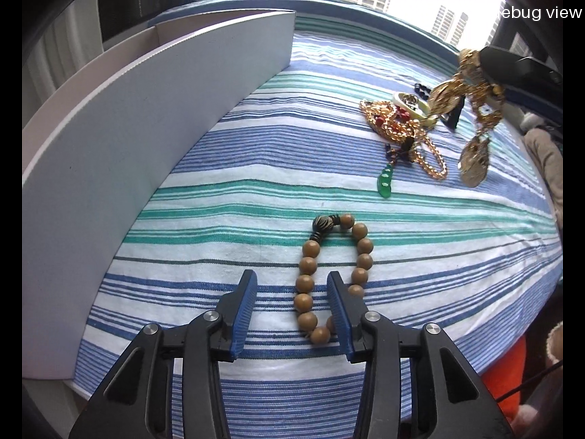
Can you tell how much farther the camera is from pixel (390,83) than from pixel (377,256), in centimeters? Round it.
14
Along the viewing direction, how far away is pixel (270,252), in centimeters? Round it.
13
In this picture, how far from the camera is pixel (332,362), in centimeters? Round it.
10
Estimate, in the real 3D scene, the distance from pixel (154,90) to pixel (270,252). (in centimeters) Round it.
14
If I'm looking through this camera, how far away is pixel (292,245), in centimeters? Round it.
13
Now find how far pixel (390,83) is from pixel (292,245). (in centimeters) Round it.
34
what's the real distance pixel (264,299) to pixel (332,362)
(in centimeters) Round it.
6
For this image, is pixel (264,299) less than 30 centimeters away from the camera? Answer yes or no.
yes
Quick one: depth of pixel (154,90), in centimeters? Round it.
10
